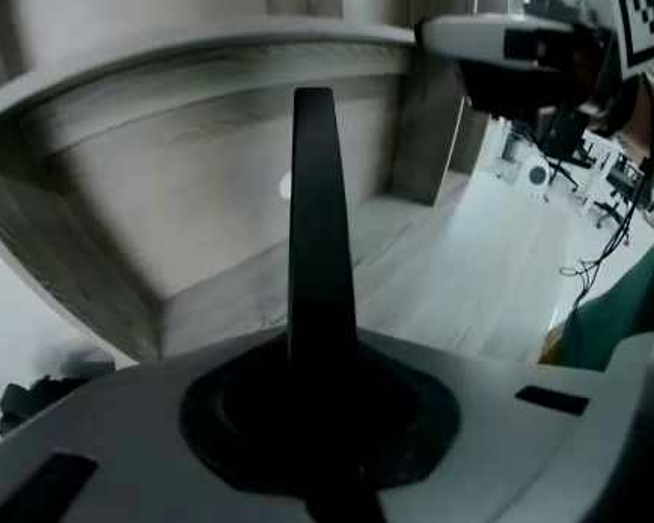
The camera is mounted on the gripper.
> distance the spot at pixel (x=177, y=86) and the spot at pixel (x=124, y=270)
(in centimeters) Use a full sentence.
The 3D distance between the spot at pixel (x=177, y=86) and the spot at pixel (x=124, y=270) comes to 31 centimetres.
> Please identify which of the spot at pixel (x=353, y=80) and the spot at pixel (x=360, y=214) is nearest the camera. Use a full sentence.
Of the spot at pixel (x=353, y=80) and the spot at pixel (x=360, y=214), the one in front from the camera's view is the spot at pixel (x=353, y=80).
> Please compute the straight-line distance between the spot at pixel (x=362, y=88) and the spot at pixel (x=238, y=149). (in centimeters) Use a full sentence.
Between the spot at pixel (x=362, y=88) and the spot at pixel (x=238, y=149), the distance is 26 centimetres.
